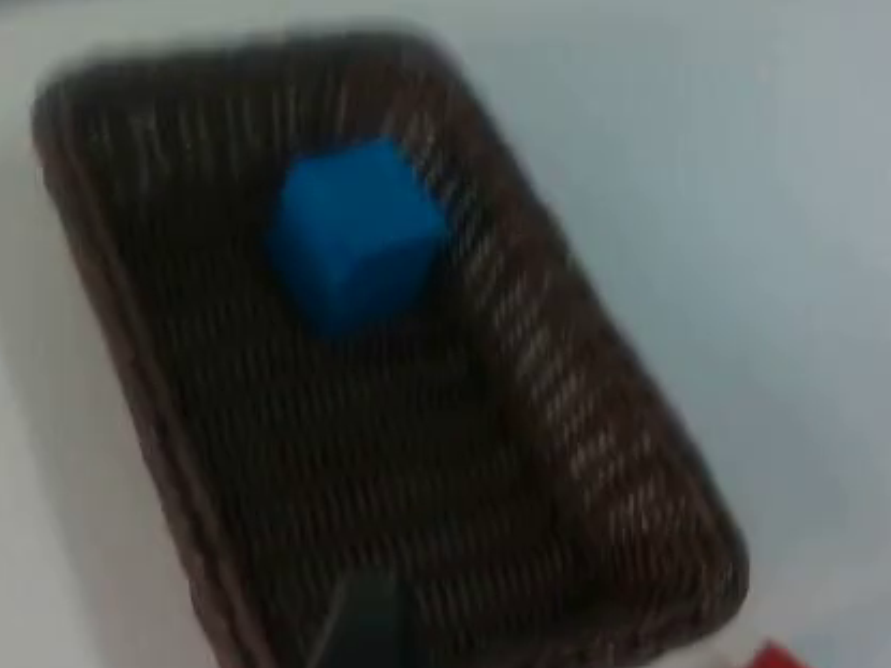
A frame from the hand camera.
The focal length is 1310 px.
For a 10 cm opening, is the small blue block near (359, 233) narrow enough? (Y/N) Y
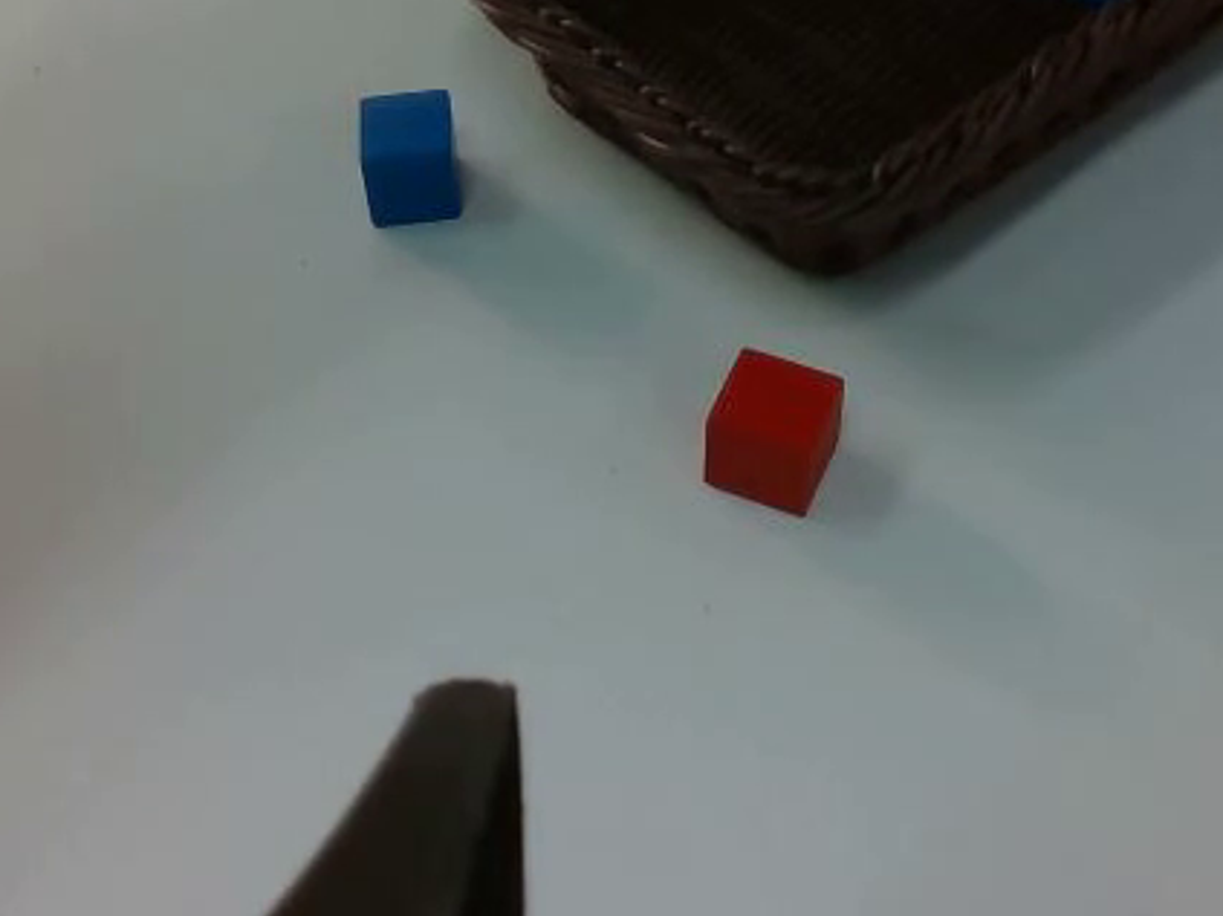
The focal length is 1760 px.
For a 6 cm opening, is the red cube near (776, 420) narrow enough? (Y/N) Y
